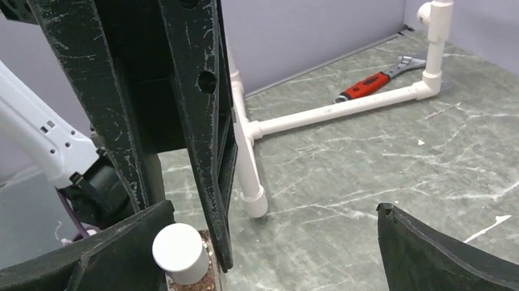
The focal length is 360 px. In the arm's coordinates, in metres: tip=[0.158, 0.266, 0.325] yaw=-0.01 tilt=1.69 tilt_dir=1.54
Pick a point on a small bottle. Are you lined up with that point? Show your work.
Small bottle: at (182, 248)
Where the gripper would land if lowered straight down: below the image
Error right in the image ≈ -0.025 m
Error up in the image ≈ -0.030 m, ignoring height (the point only appears above the landing spot because of the viewpoint)
Image right, in the arm's axes = (cos(yaw), sin(yaw)) = (cos(-0.01), sin(-0.01)) = (1.000, -0.010)
Image up, in the arm's axes = (-sin(yaw), cos(yaw)) = (0.010, 1.000)
Move = error right * image right + error up * image up = -0.025 * (1.000, -0.010) + (-0.030) * (0.010, 1.000) = (-0.025, -0.030) m
Goal = tip + move = (0.158, 0.266) + (-0.025, -0.030) = (0.133, 0.236) m
Length of the move = sqrt((-0.025)^2 + (-0.030)^2) = 0.039 m
Lined up (within 0.02 m)? 0.039 >= 0.02, so no
